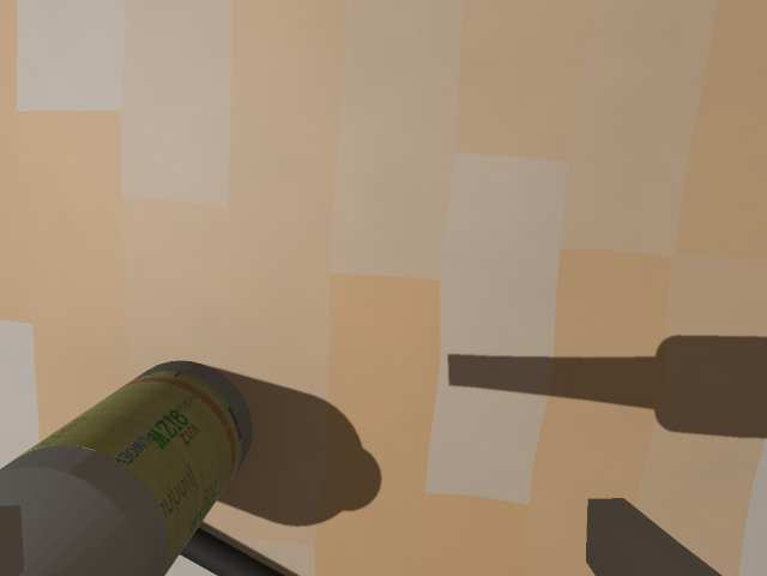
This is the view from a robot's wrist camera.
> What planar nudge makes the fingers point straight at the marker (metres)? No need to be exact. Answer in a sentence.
Getting the TCP in line with the marker takes 0.05 metres left and 0.09 metres down.
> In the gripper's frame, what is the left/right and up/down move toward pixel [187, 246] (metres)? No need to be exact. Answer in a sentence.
Before approaching pixel [187, 246], the arm must first move 0.06 metres left and 0.05 metres up.
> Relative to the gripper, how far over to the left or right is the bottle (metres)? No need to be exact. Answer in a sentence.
For the fingers to line up with the bottle, the hand should shift 0.06 metres left.
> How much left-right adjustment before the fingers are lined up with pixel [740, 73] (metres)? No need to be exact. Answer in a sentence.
I need to move sideways to line up with pixel [740, 73], and the move is 0.15 metres right.
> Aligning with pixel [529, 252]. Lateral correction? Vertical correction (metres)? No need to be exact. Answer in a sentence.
You point straight at pixel [529, 252] after moving 0.08 metres right and 0.05 metres up.
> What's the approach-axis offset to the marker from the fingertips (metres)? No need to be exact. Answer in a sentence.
Ignoring sideways offset, the marker is ahead of the fingertips along the gripper's axis by 0.16 metres.
